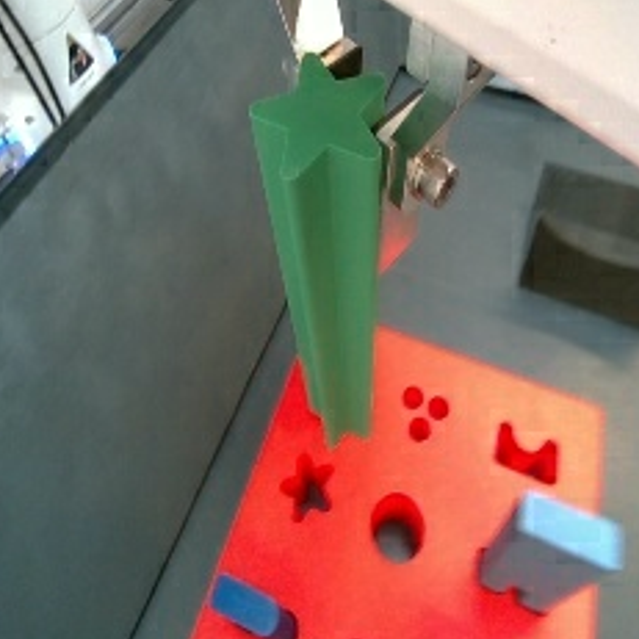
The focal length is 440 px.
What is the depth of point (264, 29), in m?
0.46
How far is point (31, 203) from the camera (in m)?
0.31
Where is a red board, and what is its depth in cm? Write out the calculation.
Location: (430, 463)
Edges: (250, 487), (598, 500)
Size in the image = sqrt((598 - 250)^2 + (500 - 487)^2) = 348 px
True size ≈ 24.0 cm
Distance from the camera = focal length * true size / size in the image = 440 * 24.0 / 348 = 30.3 cm
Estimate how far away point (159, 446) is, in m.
0.35
